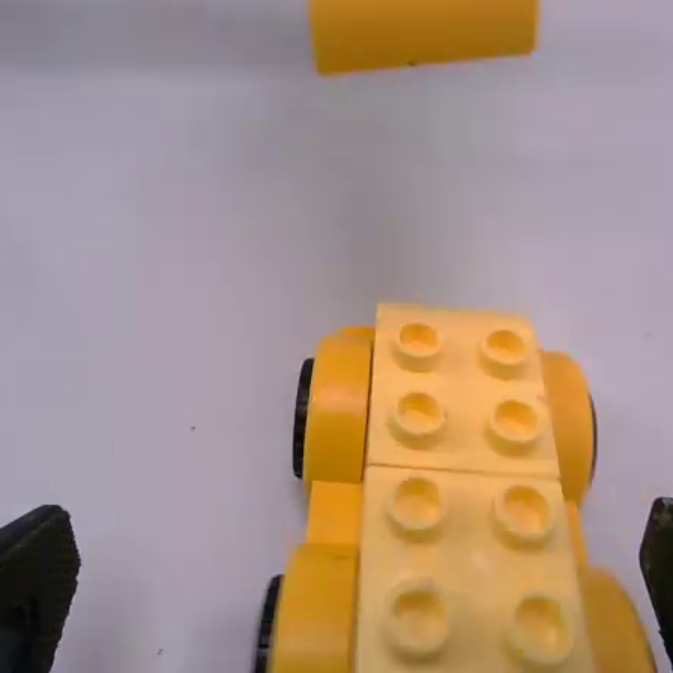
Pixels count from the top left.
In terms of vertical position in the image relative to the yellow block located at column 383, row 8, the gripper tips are further down.
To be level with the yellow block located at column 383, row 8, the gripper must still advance 2 centimeters.
